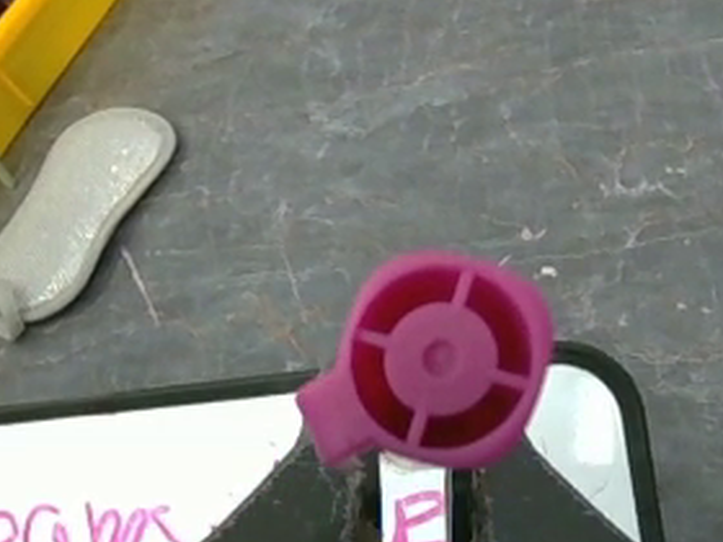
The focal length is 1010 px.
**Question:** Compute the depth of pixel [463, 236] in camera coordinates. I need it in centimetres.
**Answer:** It's about 48.9 centimetres away.

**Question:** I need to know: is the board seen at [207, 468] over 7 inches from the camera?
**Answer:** yes

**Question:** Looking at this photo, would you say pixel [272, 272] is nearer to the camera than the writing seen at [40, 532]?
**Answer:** no

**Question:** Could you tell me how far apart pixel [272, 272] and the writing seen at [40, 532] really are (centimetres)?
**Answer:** Approximately 23.0 centimetres.

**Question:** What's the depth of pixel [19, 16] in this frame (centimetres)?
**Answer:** Maybe 66.2 centimetres.

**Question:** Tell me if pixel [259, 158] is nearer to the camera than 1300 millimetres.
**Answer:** yes

